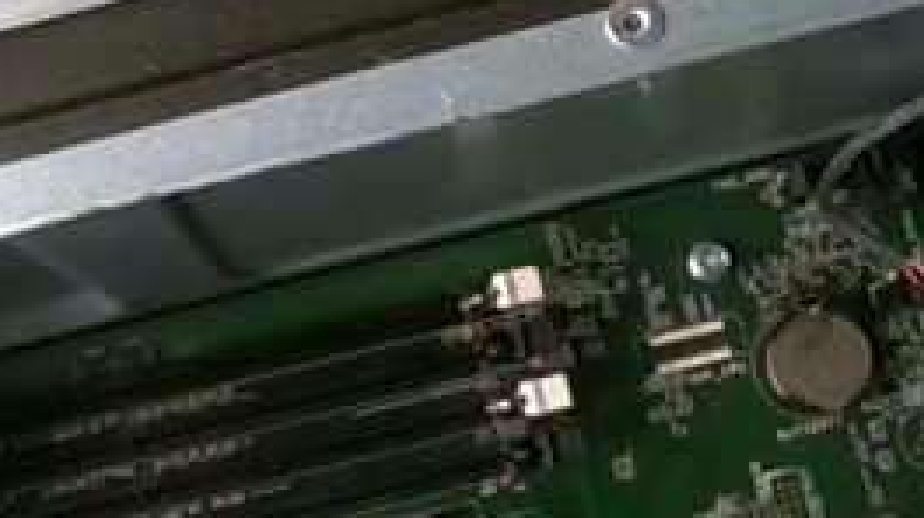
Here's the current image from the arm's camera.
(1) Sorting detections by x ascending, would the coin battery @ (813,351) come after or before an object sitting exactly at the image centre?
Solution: after
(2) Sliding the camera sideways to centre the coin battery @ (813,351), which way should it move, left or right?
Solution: right
